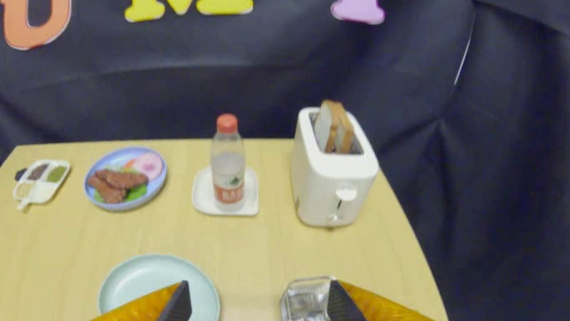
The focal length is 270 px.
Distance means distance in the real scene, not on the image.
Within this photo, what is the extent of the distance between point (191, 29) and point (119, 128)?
414 millimetres

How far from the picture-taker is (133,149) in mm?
612

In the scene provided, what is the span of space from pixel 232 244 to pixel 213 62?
523mm

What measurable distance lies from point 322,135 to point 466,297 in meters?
0.81

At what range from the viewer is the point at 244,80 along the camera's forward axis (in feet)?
2.33

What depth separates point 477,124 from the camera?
67.4 cm

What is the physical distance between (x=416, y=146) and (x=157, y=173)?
0.84 m

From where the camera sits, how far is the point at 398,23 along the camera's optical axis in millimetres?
633

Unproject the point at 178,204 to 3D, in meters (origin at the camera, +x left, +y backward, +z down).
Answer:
(0.221, -0.529, 0.105)

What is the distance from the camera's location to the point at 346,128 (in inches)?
18.51

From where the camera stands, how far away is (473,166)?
27.32 inches

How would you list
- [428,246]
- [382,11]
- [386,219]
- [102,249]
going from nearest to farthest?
1. [102,249]
2. [386,219]
3. [382,11]
4. [428,246]

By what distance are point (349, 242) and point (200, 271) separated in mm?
284

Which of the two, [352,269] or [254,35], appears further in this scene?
[254,35]

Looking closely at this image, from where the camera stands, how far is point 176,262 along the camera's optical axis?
39.8cm

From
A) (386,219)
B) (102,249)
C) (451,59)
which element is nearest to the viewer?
(102,249)

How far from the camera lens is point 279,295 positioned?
0.39 m

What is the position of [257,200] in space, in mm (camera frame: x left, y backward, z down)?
(56, -551, 94)

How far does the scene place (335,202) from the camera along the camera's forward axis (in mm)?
459

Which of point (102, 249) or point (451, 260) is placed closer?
point (102, 249)

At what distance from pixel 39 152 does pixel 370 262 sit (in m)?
0.98

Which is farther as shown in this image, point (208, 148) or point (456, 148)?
point (456, 148)

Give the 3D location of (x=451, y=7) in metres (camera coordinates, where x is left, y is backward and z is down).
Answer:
(-0.524, -0.571, -0.540)
